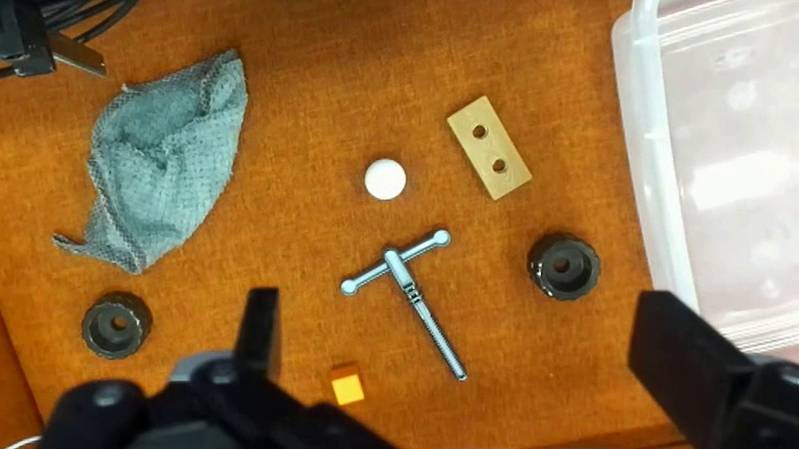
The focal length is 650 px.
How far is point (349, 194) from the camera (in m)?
0.593
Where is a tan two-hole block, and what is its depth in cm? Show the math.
Position in the image: (490, 148)
Endpoints: (465, 106), (514, 190)
Size in the image = √((514 - 465)² + (190 - 106)²) = 97 px
True size ≈ 8.5 cm
Depth = focal length × true size / size in the image = 650 × 8.5 / 97 = 57.0 cm
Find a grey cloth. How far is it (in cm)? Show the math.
Position in the image: (167, 156)
Endpoints: (122, 269), (191, 66)
Size in the image = √((191 - 122)² + (269 - 66)²) = 214 px
True size ≈ 19.5 cm
Depth = focal length × true size / size in the image = 650 × 19.5 / 214 = 59.2 cm
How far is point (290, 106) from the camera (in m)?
0.577
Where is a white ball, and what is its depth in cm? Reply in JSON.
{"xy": [385, 178], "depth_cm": 56.2}
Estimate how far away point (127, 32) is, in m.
0.573
